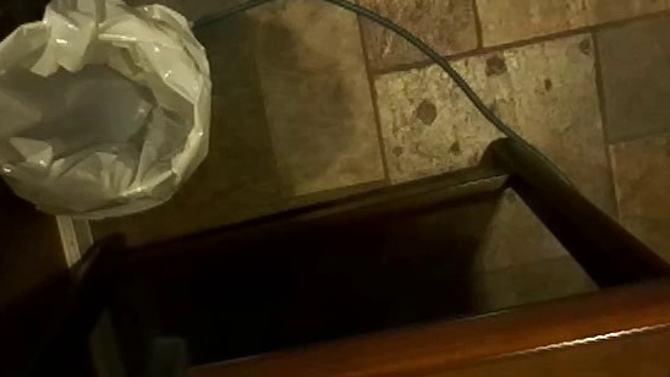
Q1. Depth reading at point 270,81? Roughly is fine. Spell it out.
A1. One hundred twenty-two centimetres.

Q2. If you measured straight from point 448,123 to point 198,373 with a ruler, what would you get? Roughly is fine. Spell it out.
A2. Seventy-five centimetres.

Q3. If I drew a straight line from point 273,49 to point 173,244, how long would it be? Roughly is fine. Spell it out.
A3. Twenty-nine centimetres.

